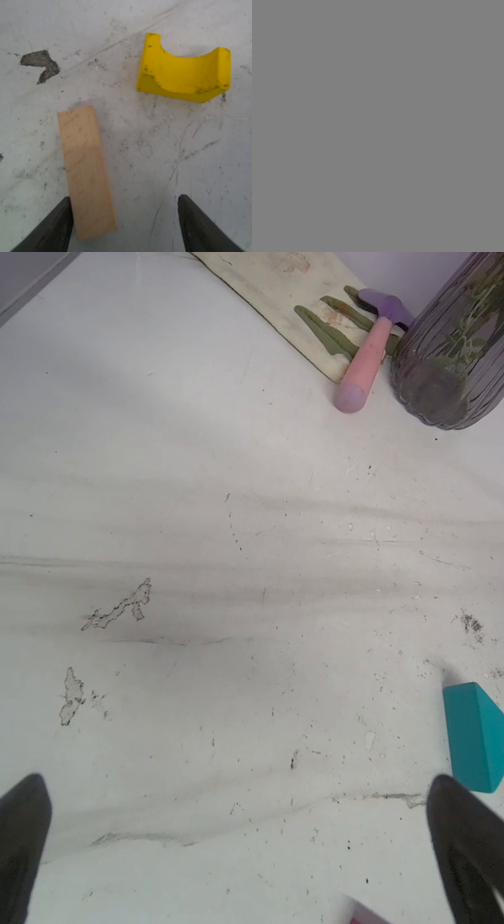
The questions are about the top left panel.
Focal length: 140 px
Depth to the tan block at x=85, y=172, please. Answer in mm. Roughly is fine.
I'd say 90 millimetres.
Let me know the depth of the point at x=159, y=162. Answer in mm. Roughly is fine.
109 millimetres or so.
What's the distance to the point at x=21, y=83 from the camera position, in mm? Roughly is fine.
It's about 111 millimetres away.
What's the camera's distance to the point at x=170, y=205, in mm? Roughly is fine.
Roughly 105 millimetres from the viewpoint.
Which has more distance from the camera: the point at x=74, y=28 or the point at x=83, y=153?
I'd go with the point at x=74, y=28.
Say the depth of the point at x=26, y=166. Answer in mm. Roughly is fine.
About 102 millimetres.
Estimate depth: the point at x=107, y=145. Answer in mm. Roughly is fine.
About 108 millimetres from the camera.
